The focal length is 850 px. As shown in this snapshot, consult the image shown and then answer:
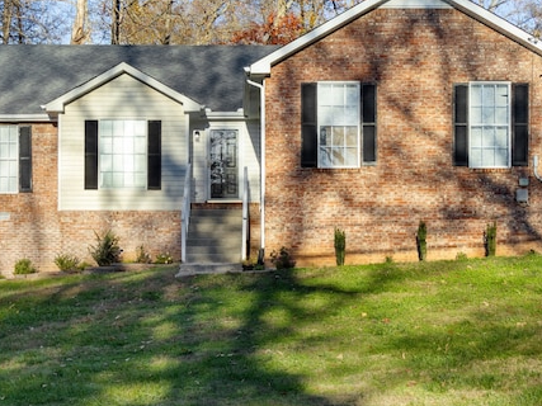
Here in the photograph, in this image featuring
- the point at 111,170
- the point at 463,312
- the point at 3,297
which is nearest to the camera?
the point at 463,312

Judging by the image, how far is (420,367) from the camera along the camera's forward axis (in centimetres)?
927

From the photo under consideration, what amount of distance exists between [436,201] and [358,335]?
746cm

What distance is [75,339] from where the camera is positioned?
12069mm

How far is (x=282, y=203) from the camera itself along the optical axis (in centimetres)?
1782

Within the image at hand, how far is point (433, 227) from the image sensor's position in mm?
18010

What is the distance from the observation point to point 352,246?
17901mm

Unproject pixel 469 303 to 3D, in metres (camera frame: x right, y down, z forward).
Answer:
(2.92, 1.49, 12.66)

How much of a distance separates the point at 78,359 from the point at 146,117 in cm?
1023

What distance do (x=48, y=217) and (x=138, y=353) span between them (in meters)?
10.8

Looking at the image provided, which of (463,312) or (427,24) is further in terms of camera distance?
(427,24)

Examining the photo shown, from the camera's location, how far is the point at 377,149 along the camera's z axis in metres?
17.9

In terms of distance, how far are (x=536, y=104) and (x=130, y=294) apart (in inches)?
370

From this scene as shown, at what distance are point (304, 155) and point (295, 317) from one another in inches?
231

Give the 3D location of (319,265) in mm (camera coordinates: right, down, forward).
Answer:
(1004, 1310, 17794)

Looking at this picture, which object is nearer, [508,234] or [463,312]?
[463,312]

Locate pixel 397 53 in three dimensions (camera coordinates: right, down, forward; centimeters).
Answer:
(267, -314, 1808)

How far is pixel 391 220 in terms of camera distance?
58.9 ft

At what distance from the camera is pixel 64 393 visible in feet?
29.0

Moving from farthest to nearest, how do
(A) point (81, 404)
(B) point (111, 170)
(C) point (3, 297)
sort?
(B) point (111, 170) → (C) point (3, 297) → (A) point (81, 404)

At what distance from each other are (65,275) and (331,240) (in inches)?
235

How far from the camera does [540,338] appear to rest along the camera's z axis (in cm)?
1022
